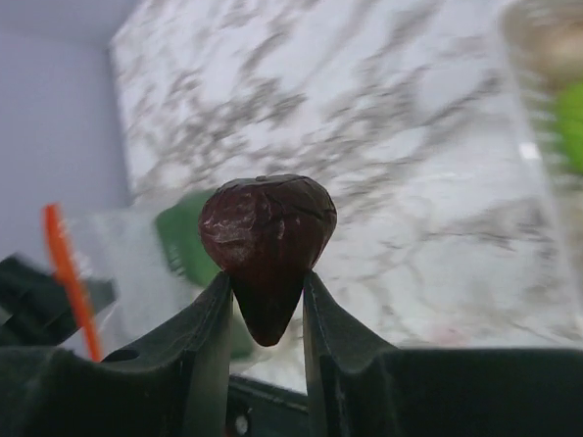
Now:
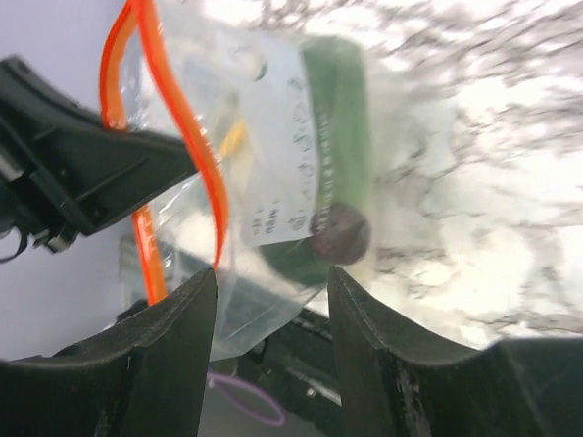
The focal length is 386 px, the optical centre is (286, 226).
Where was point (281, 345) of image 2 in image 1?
[260, 422]
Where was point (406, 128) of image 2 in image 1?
hidden
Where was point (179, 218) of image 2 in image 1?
hidden
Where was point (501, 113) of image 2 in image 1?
hidden
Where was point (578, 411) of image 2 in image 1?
on the gripper
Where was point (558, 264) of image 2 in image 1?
[390, 301]
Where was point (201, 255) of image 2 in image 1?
hidden
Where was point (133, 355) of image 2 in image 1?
on the gripper
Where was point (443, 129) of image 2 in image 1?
hidden
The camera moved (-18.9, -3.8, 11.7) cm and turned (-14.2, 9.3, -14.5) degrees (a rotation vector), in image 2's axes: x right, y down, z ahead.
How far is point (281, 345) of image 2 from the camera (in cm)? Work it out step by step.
In image 1: (260, 422)
Lens distortion: small
With the camera's turn undone = (260, 422) rotated by (14.2, -9.3, 14.5) degrees = (167, 299)
Disparity in x = 167 - 281 = -114 px
Pixels from centre = 167 - 286 = -119 px
Depth = (focal length * move right - pixels from centre * move ahead) / disparity = (386 * (-18.9) - (-119) * 11.7) / (-114) = (-7295.4 - (-1392.3)) / (-114) = -5903.1 / (-114) = 51.8 cm
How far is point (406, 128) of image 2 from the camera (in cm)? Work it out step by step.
In image 1: hidden, so can't triangulate
Depth ~ 37.4 cm
